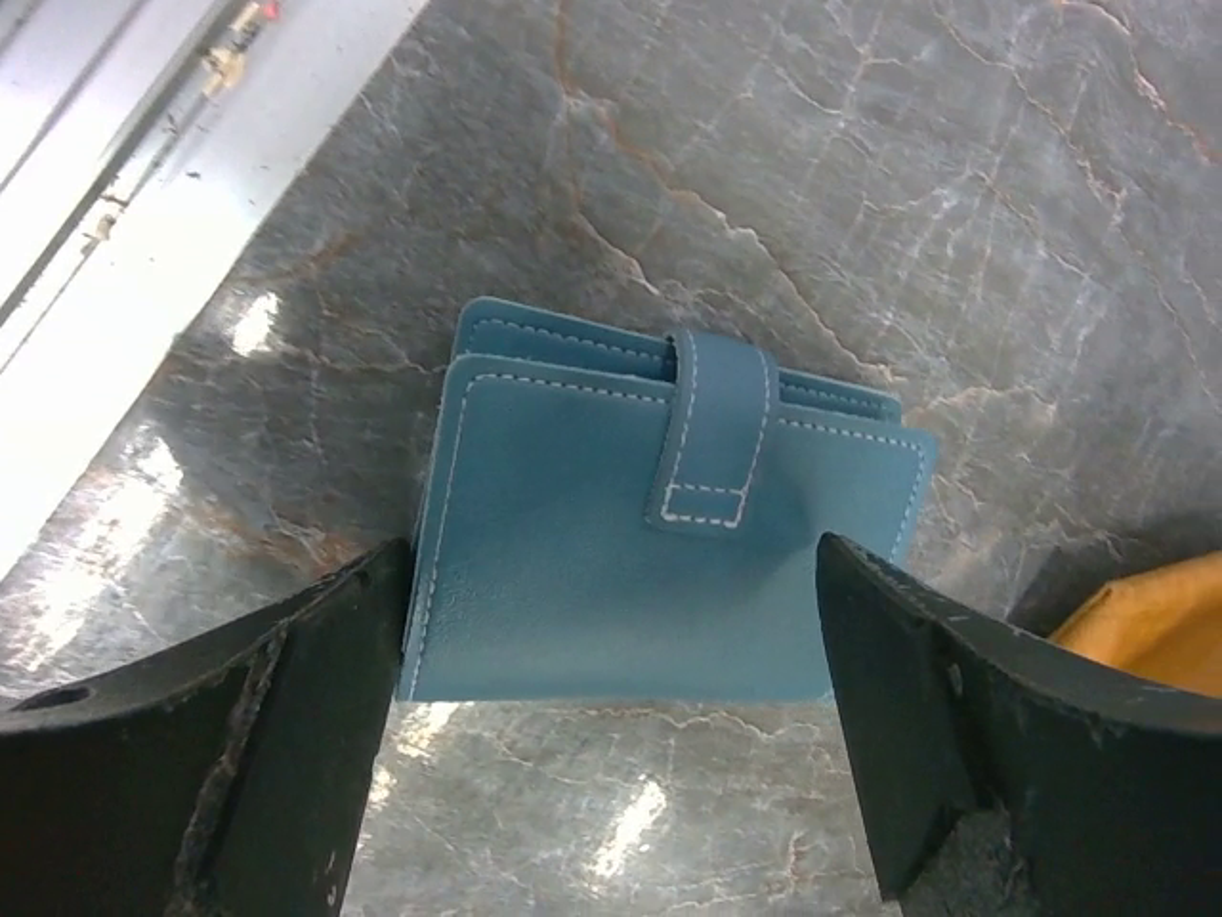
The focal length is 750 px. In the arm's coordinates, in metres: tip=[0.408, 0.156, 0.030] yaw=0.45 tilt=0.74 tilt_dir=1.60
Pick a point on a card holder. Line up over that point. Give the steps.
Card holder: pixel (634, 495)
Going straight down, the gripper lands at: (612, 559)
Offset right in the picture ≈ 0.002 m
Offset up in the picture ≈ 0.015 m
Picture right, in the arm's axes = (cos(yaw), sin(yaw)) = (cos(0.45), sin(0.45)) = (0.900, 0.435)
Picture up, in the arm's axes = (-sin(yaw), cos(yaw)) = (-0.435, 0.900)
Move = offset right × picture right + offset up × picture up = 0.002 × (0.900, 0.435) + 0.015 × (-0.435, 0.900) = (-0.005, 0.014) m
Goal = tip + move = (0.408, 0.156) + (-0.005, 0.014) = (0.403, 0.170) m
Length of the move = √((-0.005)² + 0.014²) = 0.015 m
Already lined up (within 0.02 m)? 0.015 < 0.02, so yes
